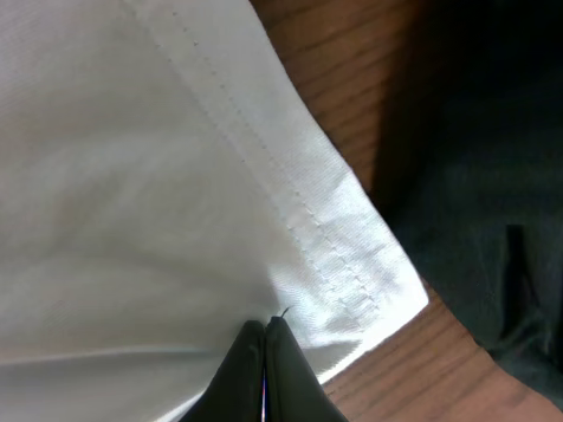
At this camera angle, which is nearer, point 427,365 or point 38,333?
point 38,333

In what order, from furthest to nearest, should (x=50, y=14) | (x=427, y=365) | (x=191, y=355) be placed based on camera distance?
(x=427, y=365)
(x=191, y=355)
(x=50, y=14)

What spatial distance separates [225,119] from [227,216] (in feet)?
0.071

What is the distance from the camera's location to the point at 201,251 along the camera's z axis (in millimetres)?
88

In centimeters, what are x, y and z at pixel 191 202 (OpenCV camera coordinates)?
(-2.0, -0.2, 8.5)

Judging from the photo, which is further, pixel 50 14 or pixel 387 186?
pixel 387 186

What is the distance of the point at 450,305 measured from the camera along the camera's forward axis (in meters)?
0.117

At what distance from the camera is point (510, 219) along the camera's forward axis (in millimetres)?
86

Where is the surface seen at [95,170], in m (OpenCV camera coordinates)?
(-0.038, -0.008, 0.077)

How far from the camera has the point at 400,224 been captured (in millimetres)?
98

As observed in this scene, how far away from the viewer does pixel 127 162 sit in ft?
0.258

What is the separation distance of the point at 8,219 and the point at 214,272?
44mm

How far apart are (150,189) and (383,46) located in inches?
2.48

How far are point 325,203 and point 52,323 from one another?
0.222 feet

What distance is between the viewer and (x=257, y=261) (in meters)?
0.092

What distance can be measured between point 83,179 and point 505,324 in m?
0.122

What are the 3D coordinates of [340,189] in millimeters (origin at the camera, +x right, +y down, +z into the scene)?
(14, -5, 95)

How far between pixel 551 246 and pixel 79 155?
0.123 meters

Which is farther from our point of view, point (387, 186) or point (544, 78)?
point (387, 186)

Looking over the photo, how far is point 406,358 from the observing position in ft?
0.399

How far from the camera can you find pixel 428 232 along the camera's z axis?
0.320 ft

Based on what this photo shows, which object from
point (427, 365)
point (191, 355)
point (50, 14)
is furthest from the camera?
point (427, 365)

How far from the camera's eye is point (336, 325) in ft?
0.344
